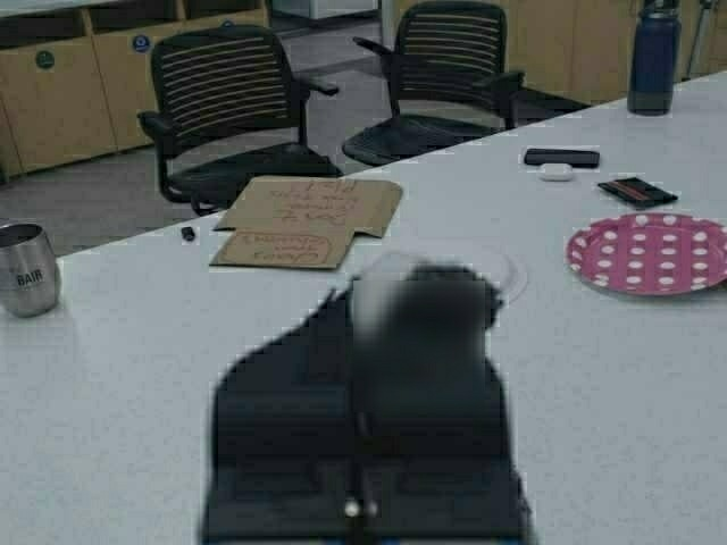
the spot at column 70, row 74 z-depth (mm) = 3573
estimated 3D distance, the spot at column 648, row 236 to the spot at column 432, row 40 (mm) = 1442
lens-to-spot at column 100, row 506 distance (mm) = 631
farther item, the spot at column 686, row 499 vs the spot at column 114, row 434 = spot at column 114, row 434
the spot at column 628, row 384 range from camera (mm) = 739
